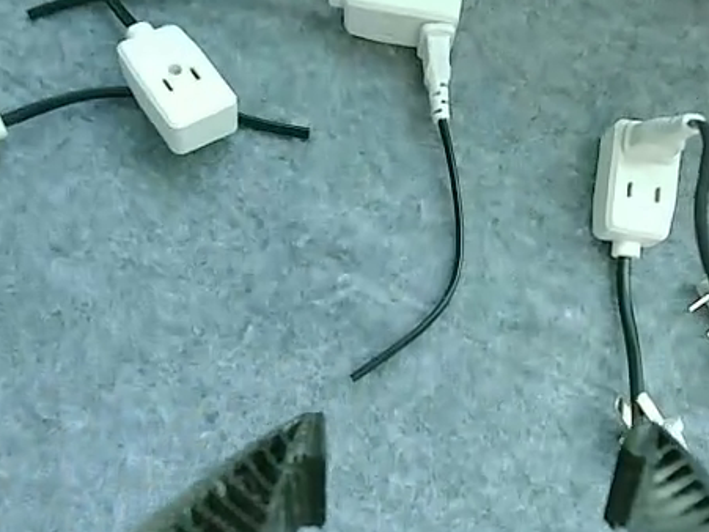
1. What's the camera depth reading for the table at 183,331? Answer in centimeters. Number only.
28.3
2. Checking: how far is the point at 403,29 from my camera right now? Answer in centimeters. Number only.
30.9
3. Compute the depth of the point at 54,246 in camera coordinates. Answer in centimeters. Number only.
28.9
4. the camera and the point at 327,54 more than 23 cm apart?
Yes
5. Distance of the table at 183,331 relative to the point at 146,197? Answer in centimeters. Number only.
5.8
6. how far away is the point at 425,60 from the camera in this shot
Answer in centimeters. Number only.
30.7
